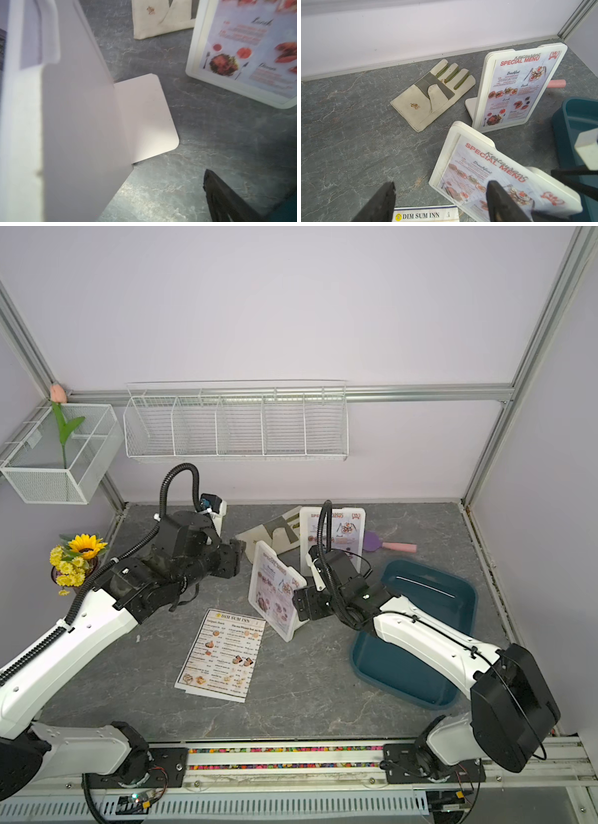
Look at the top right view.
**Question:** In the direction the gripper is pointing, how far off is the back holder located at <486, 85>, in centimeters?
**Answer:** 23.1 centimeters forward.

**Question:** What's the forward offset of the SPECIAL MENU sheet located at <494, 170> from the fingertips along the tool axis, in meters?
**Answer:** Approximately 0.062 meters.

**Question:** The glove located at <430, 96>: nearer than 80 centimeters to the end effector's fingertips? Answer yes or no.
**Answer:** yes

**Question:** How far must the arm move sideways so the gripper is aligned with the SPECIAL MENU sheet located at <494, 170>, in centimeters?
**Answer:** Maybe 6.6 centimeters right.

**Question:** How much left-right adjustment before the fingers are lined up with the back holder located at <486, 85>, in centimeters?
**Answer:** Around 10.0 centimeters right.

